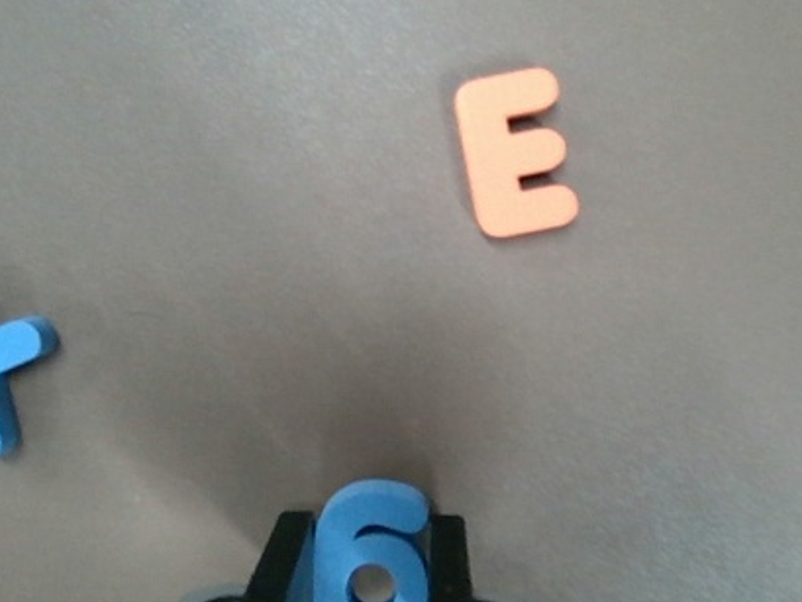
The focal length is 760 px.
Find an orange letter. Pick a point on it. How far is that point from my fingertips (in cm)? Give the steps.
Where the fingertips would meet: pixel (370, 582), depth ~ 16.4 cm
Orange letter: pixel (501, 157), depth ~ 15.2 cm
Forward = object depth - fingertip depth = 15.2 - 16.4 = -1.2 cm
Right of the fingertips ~ 2.7 cm
Down from the fingertips ~ -9.0 cm
Total distance = sqrt(forward**2 + right**2 + down**2) = sqrt((-1.2)**2 + 2.7**2 + (-9.0)**2) = 9.5 cm
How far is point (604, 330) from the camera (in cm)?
16.3
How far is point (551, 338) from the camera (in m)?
0.163
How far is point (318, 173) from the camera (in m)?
0.160
